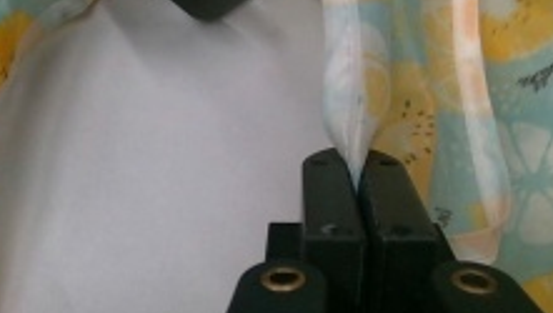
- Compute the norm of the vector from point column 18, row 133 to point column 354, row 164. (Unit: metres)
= 0.120
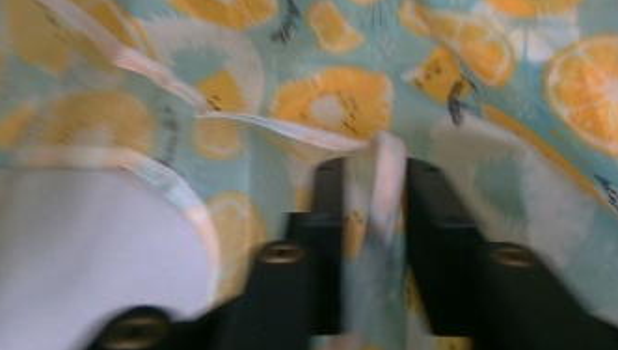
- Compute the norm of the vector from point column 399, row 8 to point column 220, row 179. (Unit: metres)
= 0.105
